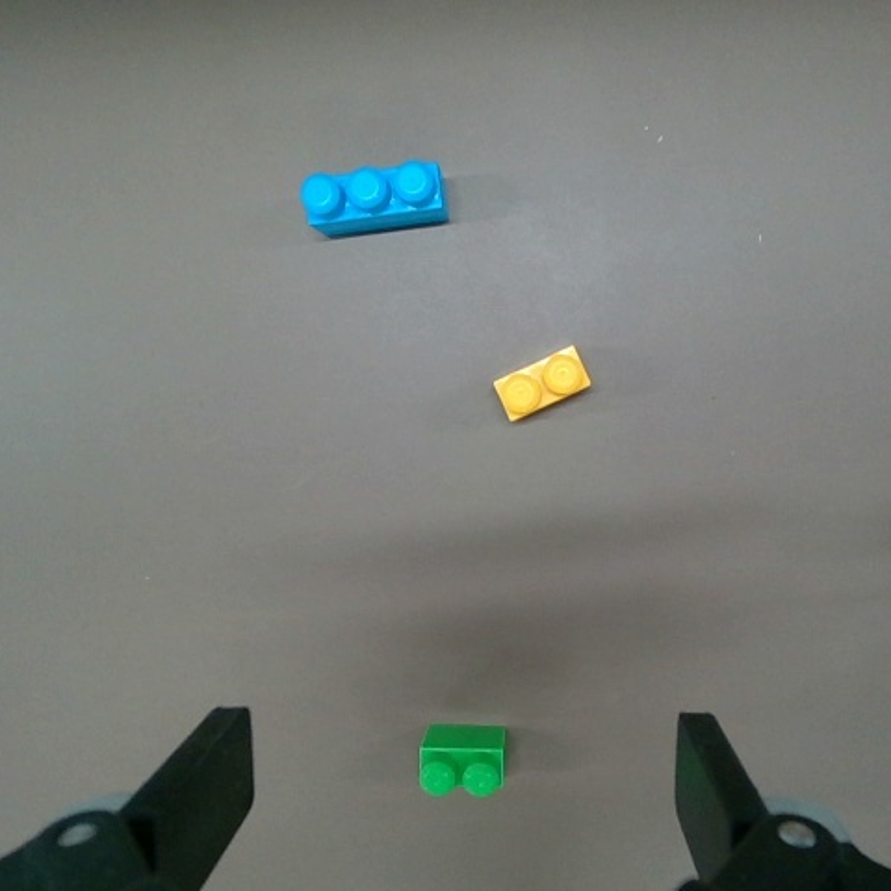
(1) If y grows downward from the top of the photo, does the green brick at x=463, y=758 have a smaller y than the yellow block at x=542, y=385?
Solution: no
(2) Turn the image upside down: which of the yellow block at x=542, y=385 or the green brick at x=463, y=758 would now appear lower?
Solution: the yellow block
